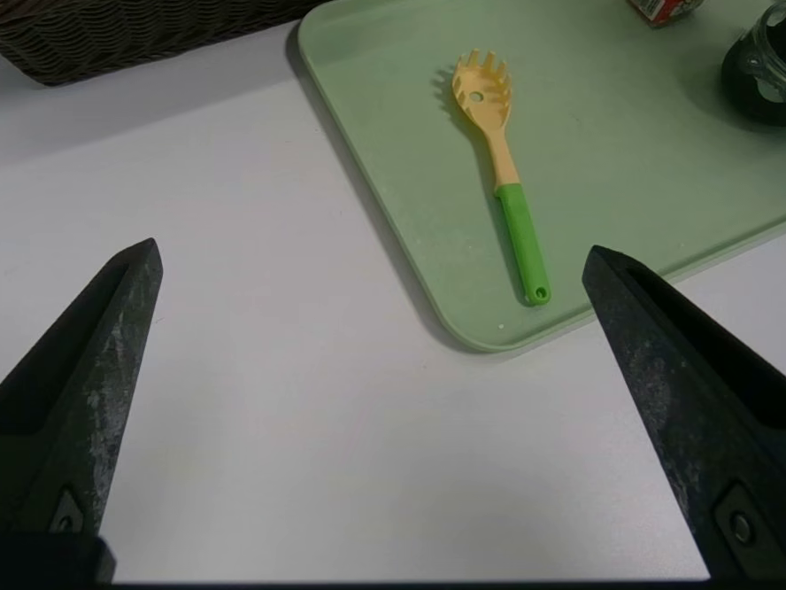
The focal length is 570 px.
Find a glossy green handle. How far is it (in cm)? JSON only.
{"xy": [510, 193], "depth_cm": 34.6}
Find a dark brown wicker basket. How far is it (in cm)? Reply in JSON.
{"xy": [81, 16], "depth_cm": 31.0}
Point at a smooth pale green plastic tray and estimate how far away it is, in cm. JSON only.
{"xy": [664, 180], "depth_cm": 37.4}
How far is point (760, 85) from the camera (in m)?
0.370
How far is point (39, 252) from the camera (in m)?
0.329
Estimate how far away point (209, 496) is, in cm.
28.6
